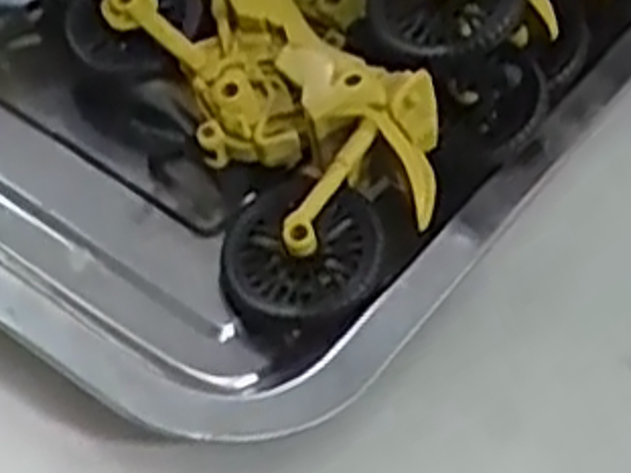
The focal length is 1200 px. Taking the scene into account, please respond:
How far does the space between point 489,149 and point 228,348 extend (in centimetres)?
8.2

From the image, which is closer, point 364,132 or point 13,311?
point 13,311

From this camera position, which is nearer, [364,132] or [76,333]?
[76,333]

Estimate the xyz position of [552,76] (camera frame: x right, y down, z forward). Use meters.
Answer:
(0.062, -0.042, 0.316)

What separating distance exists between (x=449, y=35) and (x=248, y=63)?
0.05 meters

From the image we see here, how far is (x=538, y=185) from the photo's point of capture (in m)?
0.29

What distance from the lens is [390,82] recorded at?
285 millimetres

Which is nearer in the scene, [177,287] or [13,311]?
[13,311]

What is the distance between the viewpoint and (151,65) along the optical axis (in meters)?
0.30

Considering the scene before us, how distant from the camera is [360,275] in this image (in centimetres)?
26.7

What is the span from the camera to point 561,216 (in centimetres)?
29.3

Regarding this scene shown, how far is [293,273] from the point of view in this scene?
0.27 m

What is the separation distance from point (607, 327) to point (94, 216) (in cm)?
12.8

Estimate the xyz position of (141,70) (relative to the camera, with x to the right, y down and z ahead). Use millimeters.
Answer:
(-44, -42, 305)

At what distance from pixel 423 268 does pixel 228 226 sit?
0.05 m

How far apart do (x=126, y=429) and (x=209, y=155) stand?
0.08 m

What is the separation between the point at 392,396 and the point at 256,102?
8.1 centimetres

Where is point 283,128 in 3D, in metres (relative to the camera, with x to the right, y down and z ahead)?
(-0.008, -0.026, 0.290)

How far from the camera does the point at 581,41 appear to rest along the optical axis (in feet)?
1.08

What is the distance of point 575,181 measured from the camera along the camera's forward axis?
0.977ft

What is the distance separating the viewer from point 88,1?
32.0cm
